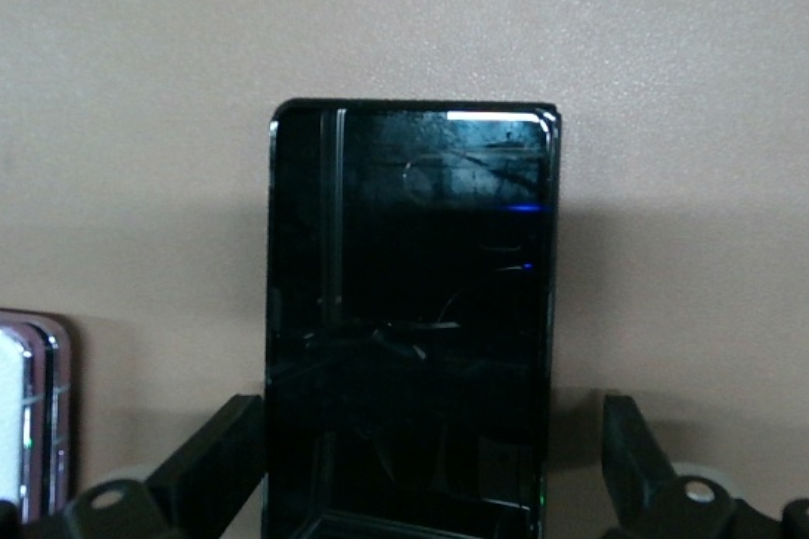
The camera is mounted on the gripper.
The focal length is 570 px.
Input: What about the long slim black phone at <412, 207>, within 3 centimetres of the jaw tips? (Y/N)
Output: N
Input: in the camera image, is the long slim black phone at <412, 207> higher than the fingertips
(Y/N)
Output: Y
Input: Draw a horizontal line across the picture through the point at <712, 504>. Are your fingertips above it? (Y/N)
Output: Y
